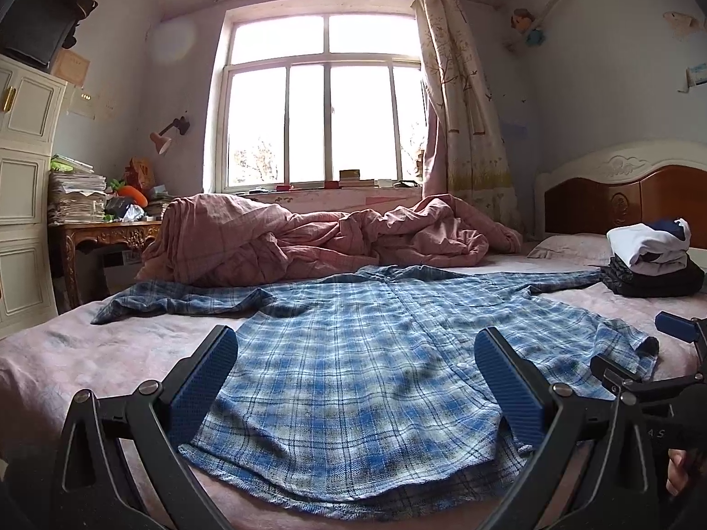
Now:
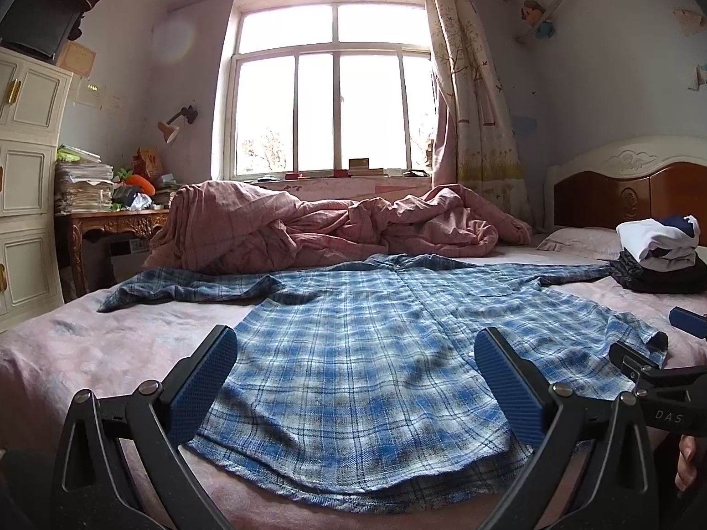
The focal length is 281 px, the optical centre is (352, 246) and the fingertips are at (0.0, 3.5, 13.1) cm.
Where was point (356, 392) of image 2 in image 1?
[345, 403]
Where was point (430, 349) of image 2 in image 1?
[419, 361]
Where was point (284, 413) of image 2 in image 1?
[275, 424]
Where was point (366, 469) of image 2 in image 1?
[354, 478]
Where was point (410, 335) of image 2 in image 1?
[399, 346]
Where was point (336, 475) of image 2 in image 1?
[326, 484]
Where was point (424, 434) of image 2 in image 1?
[411, 444]
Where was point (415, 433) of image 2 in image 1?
[402, 443]
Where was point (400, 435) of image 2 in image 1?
[388, 445]
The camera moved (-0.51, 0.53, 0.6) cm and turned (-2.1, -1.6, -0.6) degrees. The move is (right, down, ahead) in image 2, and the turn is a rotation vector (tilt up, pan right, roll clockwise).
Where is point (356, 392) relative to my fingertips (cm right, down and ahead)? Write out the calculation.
In image 1: (345, 403)
Lens distortion: too large to triangulate
Depth by eye ≈ 23.2 cm
Right of the camera ≈ 0.3 cm
Down from the camera ≈ 13.4 cm
From the fingertips = (right, down, depth) − fingertips = (0.3, 13.4, 23.2) − (0.0, 3.5, 13.1) = (0.3, 9.9, 10.1) cm
Would the fingertips close on that exact spot? no
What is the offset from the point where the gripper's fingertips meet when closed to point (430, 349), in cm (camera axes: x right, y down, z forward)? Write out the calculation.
In image 1: (419, 361)
Lens distortion: small
Corrected for the turn = (419, 361) rotated by (2.1, 1.6, 0.6) degrees = (425, 351)
Disparity in x = 425 − 430 = -5 px, too small to triangulate
Depth by eye ≈ 30.7 cm
Right of the camera ≈ 9.3 cm
Down from the camera ≈ 12.3 cm
From the fingertips = (right, down, depth) − fingertips = (9.3, 12.3, 30.7) − (0.0, 3.5, 13.1) = (9.3, 8.8, 17.6) cm
Would the fingertips close on that exact spot? no
